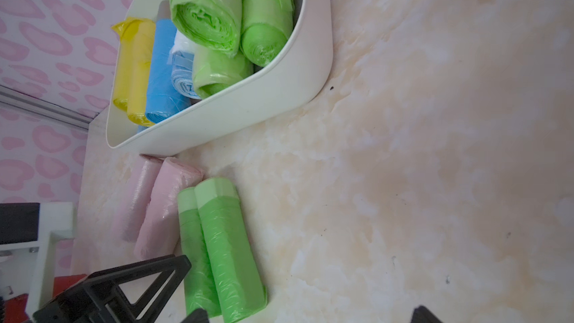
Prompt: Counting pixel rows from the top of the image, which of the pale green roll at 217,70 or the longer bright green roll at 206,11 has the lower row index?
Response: The longer bright green roll.

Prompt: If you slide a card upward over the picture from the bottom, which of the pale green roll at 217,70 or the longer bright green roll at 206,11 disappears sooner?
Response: The pale green roll.

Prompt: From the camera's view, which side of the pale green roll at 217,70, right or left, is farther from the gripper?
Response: Left.

